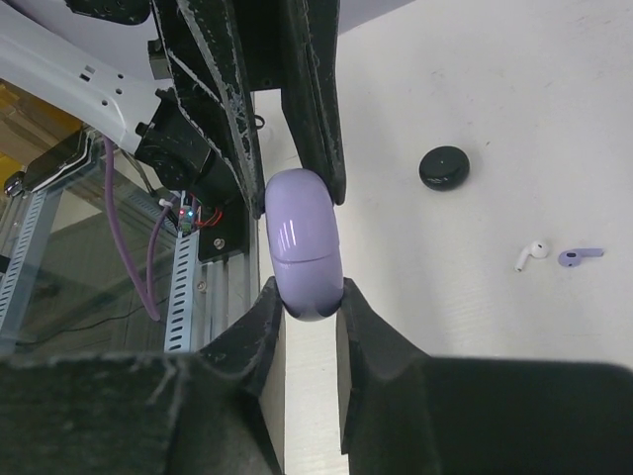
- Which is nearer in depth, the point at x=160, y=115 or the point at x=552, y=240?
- the point at x=552, y=240
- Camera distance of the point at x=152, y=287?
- 19.1 inches
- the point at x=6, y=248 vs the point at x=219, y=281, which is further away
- the point at x=6, y=248
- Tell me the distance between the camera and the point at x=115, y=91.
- 14.6 inches
